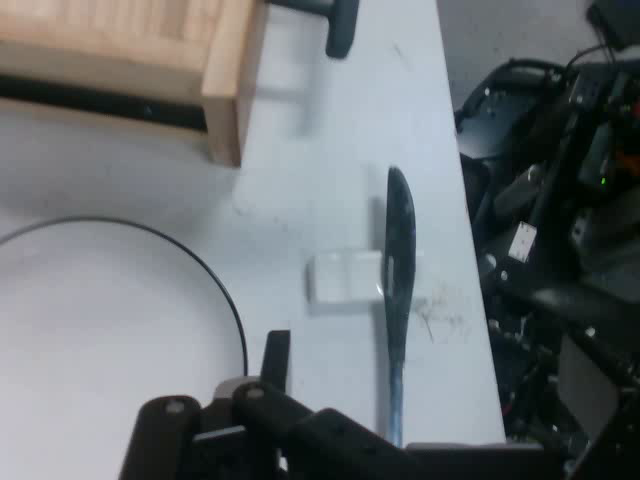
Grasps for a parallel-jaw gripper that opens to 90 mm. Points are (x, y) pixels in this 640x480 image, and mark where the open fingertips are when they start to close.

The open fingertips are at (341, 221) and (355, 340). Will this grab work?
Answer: Yes

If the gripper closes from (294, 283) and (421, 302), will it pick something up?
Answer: No

